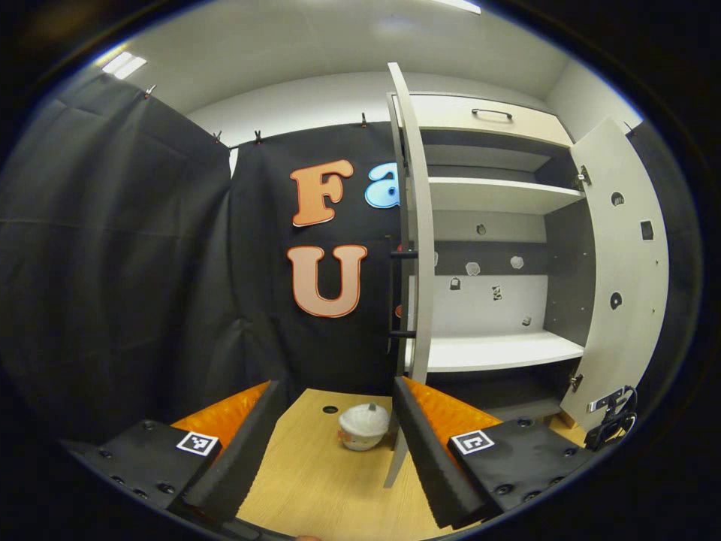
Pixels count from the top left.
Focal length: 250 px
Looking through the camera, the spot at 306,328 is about 920 millimeters away.
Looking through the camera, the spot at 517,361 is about 440 millimeters away.
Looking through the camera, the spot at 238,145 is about 995 millimeters away.
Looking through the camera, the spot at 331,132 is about 916 millimeters away.
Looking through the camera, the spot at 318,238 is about 904 millimeters away.
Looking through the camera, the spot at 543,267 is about 684 millimeters away.
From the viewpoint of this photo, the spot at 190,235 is 720 millimeters away.
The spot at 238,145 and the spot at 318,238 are 788 millimeters apart.
